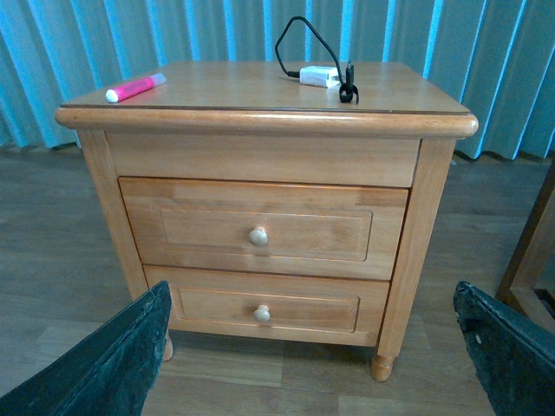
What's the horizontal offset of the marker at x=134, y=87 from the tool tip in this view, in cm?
19.5 centimetres left

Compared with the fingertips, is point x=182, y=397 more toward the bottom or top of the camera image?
bottom

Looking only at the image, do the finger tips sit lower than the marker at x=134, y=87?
yes

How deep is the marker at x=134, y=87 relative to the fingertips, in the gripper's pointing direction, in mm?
~389 millimetres

